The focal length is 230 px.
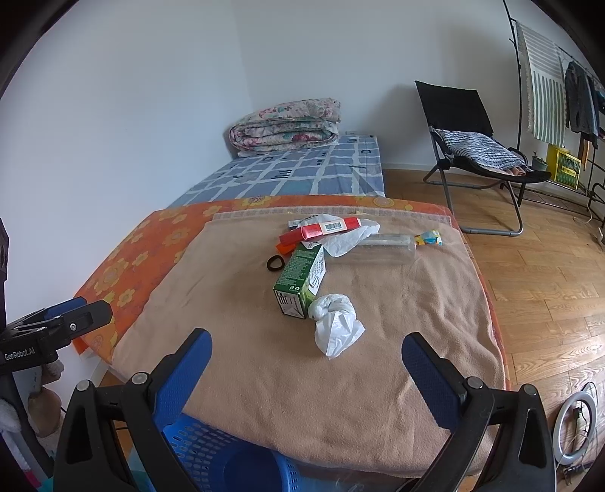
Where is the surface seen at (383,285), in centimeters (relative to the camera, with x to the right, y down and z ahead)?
(13.4, 3.9, 37.8)

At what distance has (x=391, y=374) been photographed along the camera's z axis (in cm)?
26.1

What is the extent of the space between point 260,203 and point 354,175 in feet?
1.306

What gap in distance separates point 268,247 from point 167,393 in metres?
0.443

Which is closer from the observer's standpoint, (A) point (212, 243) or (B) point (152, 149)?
(A) point (212, 243)

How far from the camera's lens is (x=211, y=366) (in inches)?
11.94

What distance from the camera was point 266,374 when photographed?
0.287 m

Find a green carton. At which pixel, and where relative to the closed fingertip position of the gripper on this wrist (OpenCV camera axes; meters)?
(302, 280), offset (-0.004, -0.011, 0.193)

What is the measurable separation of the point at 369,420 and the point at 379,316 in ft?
0.522

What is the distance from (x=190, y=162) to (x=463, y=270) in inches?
53.24

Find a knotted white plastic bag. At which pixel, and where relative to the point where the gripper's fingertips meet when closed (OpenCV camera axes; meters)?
(334, 322), offset (0.036, 0.038, 0.152)

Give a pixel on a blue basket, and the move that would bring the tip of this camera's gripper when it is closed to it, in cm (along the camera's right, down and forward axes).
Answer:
(227, 454), offset (-18.5, 41.8, 25.6)

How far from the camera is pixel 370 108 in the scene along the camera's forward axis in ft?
4.818

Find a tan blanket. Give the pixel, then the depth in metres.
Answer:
[397, 322], 0.321 metres

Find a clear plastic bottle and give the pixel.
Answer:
(389,246)

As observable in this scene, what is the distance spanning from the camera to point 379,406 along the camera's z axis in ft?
0.769

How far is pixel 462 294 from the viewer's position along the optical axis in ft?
1.106

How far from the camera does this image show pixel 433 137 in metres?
1.090

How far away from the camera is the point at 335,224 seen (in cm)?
40.6

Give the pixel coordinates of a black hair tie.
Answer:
[275,262]

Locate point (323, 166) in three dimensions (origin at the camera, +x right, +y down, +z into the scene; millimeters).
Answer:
(89, -446, 1011)

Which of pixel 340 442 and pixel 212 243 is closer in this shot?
pixel 340 442

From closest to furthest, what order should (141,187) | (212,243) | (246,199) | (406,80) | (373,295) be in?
(373,295) < (212,243) < (246,199) < (141,187) < (406,80)
